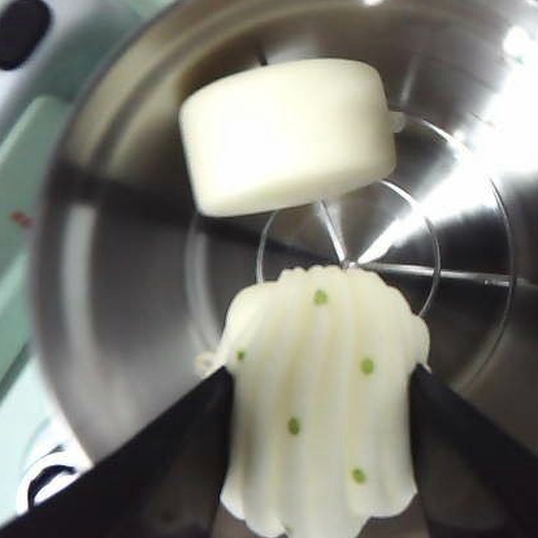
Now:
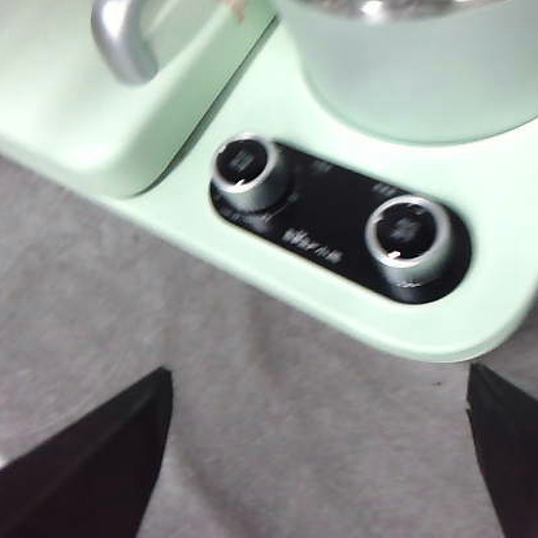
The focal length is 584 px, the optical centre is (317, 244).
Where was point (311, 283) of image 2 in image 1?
out of view
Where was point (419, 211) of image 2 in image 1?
out of view
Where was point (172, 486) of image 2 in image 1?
out of view
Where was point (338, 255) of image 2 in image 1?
out of view
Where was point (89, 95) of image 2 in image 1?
out of view
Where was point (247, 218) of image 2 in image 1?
hidden
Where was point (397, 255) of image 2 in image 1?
out of view
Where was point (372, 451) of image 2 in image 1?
out of view
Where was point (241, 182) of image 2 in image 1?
hidden
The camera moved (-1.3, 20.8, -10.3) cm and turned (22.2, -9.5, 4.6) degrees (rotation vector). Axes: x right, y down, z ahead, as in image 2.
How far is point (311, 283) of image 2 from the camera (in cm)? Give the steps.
Same point in image 1: out of view, so can't triangulate
Estimated depth ≈ 25.9 cm
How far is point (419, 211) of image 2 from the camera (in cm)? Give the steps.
Same point in image 1: out of view, so can't triangulate
Estimated depth ≈ 24.0 cm
